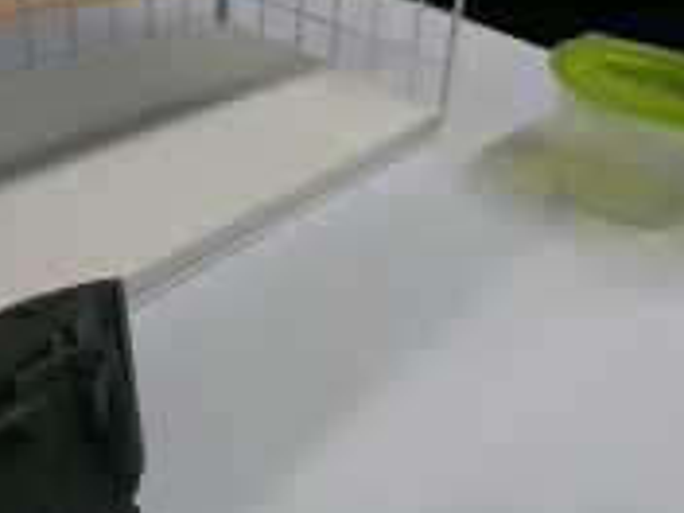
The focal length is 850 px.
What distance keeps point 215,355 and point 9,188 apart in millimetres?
110

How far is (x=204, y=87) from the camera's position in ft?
1.43

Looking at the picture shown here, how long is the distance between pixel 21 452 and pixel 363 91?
1.290 feet

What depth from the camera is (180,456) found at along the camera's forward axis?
9.94 inches

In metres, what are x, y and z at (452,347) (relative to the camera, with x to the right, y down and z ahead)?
(0.041, 0.033, 0.304)

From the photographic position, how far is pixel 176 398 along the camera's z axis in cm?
27.2

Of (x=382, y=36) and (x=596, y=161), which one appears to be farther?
(x=382, y=36)

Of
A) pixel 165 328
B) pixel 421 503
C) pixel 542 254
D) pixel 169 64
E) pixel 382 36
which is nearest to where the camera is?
pixel 421 503

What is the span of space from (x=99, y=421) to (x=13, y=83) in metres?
0.36

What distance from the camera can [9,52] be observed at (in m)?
0.47

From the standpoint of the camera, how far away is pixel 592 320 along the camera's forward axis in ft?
1.07

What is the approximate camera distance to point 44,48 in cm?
47.3

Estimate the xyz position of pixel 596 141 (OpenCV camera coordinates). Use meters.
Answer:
(0.116, -0.052, 0.372)

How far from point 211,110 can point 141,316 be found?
14.1 centimetres

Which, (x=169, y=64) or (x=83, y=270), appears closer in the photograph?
(x=83, y=270)

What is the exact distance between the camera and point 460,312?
0.32 metres

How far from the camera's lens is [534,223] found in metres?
0.39
